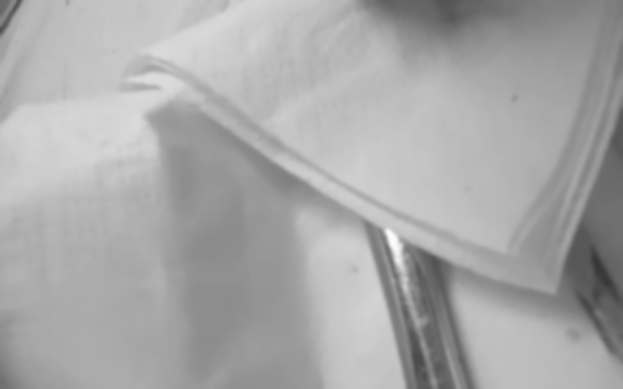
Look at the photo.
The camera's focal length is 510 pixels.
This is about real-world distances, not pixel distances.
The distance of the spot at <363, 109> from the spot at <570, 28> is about 3.4 cm.
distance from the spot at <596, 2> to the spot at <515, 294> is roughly 4.0 cm
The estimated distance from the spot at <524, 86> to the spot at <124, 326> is 6.6 cm.
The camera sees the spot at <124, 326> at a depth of 7.7 cm.
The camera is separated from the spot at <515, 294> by 7.3 cm.
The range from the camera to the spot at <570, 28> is 7.1 cm.
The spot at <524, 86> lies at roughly 7.4 cm from the camera.
